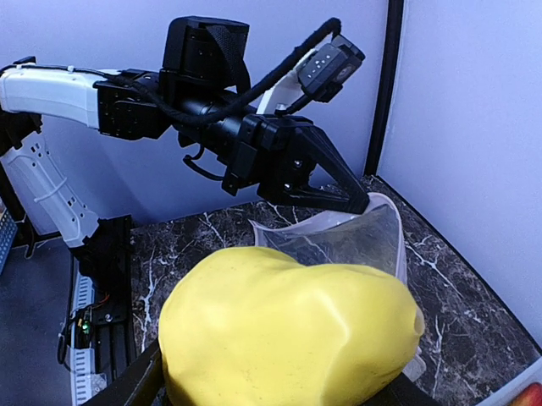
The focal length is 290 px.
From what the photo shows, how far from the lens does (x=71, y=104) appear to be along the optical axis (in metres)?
0.256

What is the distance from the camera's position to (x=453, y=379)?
35.3 cm

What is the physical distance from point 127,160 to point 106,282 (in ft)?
0.934

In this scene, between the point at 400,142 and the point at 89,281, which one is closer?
the point at 89,281

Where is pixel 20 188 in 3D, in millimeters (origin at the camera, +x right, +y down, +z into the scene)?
(-585, -38, 529)

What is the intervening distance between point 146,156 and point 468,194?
2.460ft

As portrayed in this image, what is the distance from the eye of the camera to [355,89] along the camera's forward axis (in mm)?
717

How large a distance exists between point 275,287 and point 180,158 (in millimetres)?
636

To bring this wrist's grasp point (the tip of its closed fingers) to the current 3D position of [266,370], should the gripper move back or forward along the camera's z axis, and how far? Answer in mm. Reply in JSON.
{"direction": "back", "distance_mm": 32}

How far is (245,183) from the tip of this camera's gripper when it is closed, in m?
0.151

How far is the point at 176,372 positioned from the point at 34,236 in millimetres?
773

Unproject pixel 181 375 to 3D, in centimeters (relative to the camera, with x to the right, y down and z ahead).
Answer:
(-2.4, 5.0, 7.2)

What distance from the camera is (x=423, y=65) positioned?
1.931ft

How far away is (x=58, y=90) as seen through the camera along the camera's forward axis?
24.9 centimetres

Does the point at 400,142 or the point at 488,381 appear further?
the point at 400,142

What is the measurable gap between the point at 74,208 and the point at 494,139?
31.20 inches

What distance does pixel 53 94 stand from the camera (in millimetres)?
252

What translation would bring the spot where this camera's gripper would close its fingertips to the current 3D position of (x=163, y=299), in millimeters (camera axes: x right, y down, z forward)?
(-189, 127, 410)

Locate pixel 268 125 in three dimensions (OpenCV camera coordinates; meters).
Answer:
(0.003, -0.055, 0.198)

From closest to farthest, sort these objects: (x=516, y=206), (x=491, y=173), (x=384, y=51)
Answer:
(x=516, y=206) → (x=491, y=173) → (x=384, y=51)

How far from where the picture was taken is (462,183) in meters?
0.564

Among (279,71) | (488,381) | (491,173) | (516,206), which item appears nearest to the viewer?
(279,71)

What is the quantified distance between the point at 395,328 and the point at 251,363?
3.5cm

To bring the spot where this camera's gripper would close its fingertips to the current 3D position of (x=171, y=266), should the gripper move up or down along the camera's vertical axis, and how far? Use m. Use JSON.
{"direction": "down", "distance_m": 0.076}

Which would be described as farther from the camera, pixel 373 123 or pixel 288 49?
pixel 373 123

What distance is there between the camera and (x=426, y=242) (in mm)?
608

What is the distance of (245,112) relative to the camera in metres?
0.237
